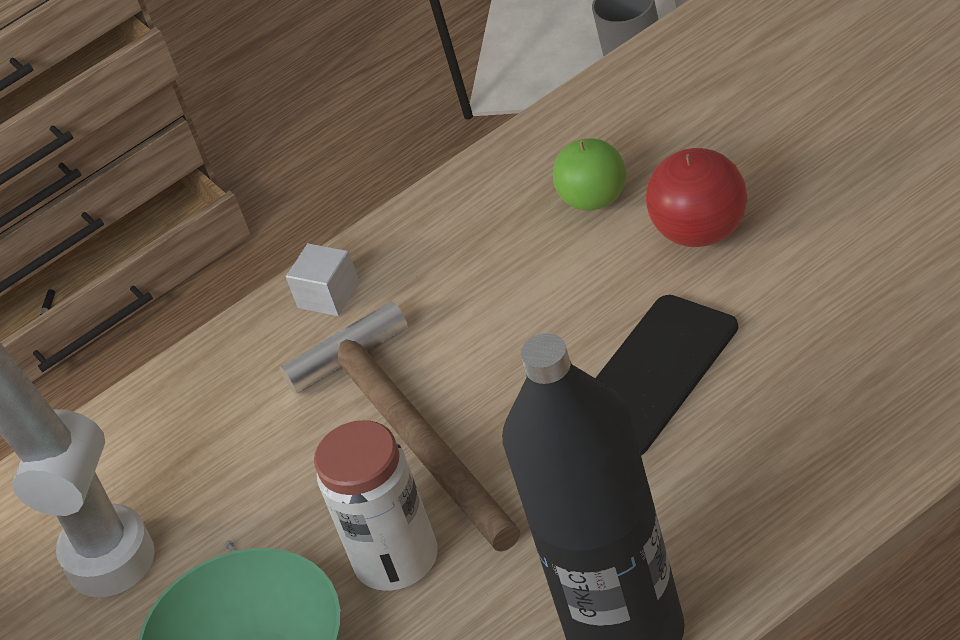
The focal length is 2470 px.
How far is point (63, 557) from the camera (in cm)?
195.0
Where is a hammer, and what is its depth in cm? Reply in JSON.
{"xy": [401, 414], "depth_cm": 199.0}
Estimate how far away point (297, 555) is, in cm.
188.3
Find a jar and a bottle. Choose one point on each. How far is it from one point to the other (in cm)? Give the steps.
Jar: pixel (375, 505), depth ≈ 182.2 cm
Bottle: pixel (589, 502), depth ≈ 165.3 cm
Gap across the image ≈ 15.1 cm
Depth gap = 182.2 − 165.3 = 16.9 cm
Distance = √(gap across the image² + depth gap²) = √(15.1² + 16.9²) = 22.7 cm
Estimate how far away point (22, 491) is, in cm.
187.7
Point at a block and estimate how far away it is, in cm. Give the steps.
Pixel: (322, 279)
Opposite edges: (288, 272), (356, 286)
Size in the image = √((356 − 288)² + (286 − 272)²) = 69 px
True size ≈ 6.2 cm
Depth = focal length × true size ÷ size in the image = 2470 × 6.2 ÷ 69 = 221.9 cm
